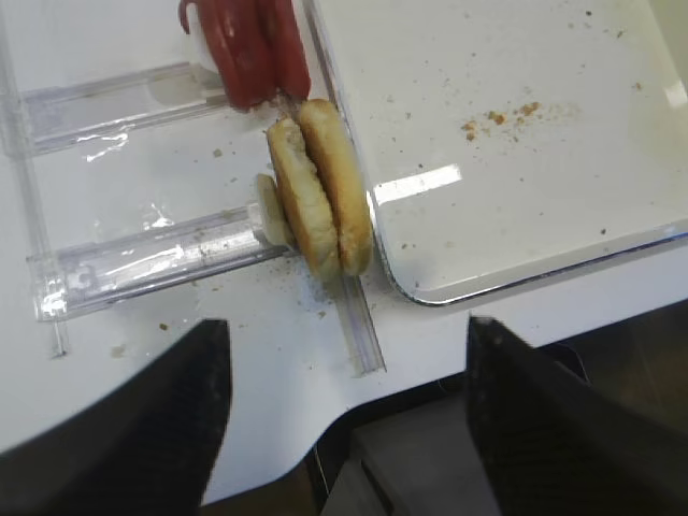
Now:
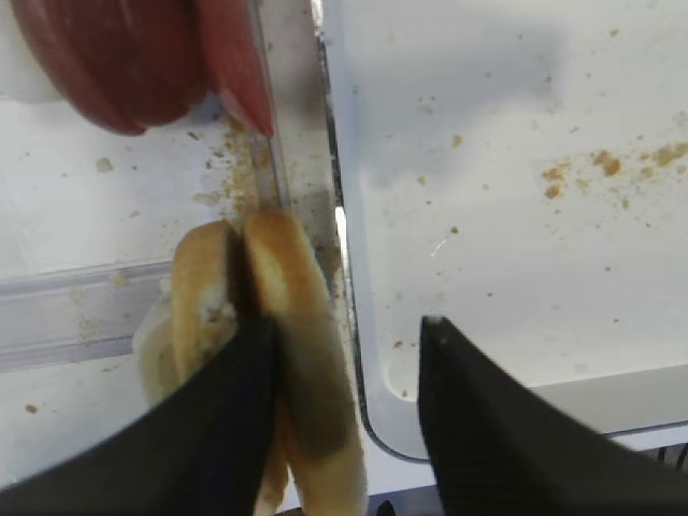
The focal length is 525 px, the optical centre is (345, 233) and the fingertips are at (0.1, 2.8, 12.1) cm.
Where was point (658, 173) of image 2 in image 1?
[527, 120]
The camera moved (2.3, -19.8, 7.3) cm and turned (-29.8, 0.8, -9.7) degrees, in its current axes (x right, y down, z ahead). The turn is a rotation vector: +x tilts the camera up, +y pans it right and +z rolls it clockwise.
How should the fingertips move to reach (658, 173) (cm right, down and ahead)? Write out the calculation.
In image 1: (527, 120)
Lens distortion: small
Corrected for the turn = (527, 120) rotated by (29.8, -0.8, 9.7) degrees = (618, -187)
Disparity in y = -187 - 173 = -360 px
Pixels from centre = -187 - 233 = -420 px
Depth = (focal length * move down - pixels from centre * move ahead) / disparity = (525 * (-19.8) - (-420) * 7.3) / (-360) = (-10395 - (-3066)) / (-360) = -7329 / (-360) = 20.4 cm
Right of the camera ≈ 12.0 cm
Down from the camera ≈ -2.3 cm
Offset = (right, down, depth) - fingertips = (12.0, -2.3, 20.4) - (0.1, 2.8, 12.1) = (11.9, -5.1, 8.3) cm
Is that point where the fingertips would close? no
